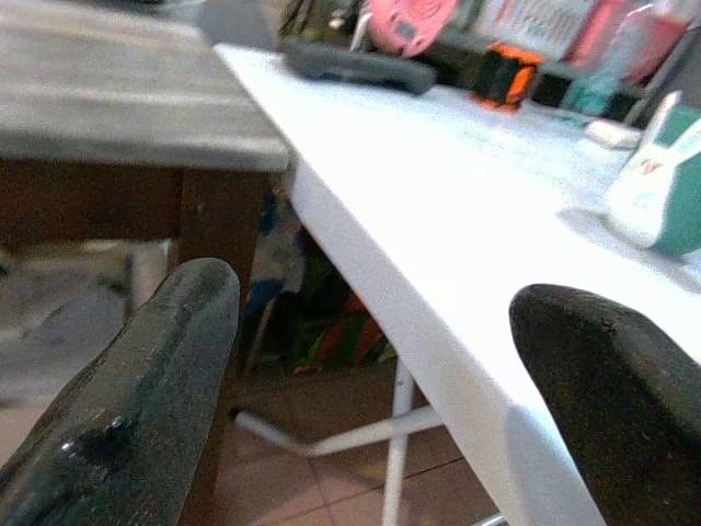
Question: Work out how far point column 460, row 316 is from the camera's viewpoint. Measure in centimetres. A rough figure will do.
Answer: ~20 centimetres

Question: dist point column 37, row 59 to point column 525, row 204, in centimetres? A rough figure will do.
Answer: ~39 centimetres

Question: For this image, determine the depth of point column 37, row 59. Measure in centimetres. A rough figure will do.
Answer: ~35 centimetres

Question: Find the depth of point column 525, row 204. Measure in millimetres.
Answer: ~336 millimetres

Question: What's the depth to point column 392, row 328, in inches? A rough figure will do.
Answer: ~9 inches

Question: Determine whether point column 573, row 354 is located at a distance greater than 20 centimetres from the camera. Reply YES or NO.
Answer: NO

